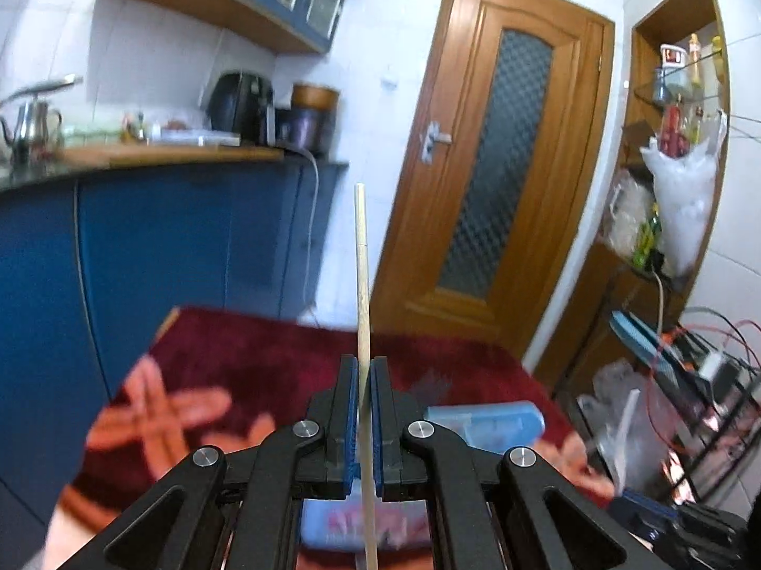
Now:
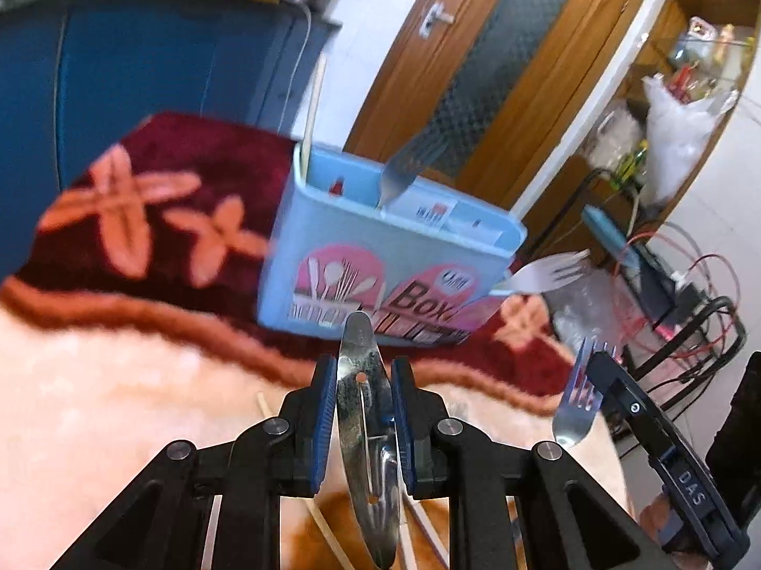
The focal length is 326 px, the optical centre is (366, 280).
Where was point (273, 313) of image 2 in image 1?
[313, 530]
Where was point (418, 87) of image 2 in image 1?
[432, 216]
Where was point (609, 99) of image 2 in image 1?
[612, 172]
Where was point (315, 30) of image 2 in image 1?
[324, 175]
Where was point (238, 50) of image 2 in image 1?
[253, 211]
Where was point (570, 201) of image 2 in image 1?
[598, 312]
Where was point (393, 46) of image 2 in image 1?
[401, 178]
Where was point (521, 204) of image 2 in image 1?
[554, 306]
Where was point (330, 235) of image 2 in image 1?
[349, 499]
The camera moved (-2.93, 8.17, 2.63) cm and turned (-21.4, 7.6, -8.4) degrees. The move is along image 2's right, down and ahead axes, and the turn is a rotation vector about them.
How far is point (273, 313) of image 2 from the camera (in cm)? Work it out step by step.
In image 1: (313, 530)
Lens distortion: too large to triangulate
Estimated depth: about 20.8 cm
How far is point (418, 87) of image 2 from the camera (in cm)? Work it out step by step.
In image 1: (432, 216)
Lens distortion: too large to triangulate
Estimated depth: about 118.7 cm
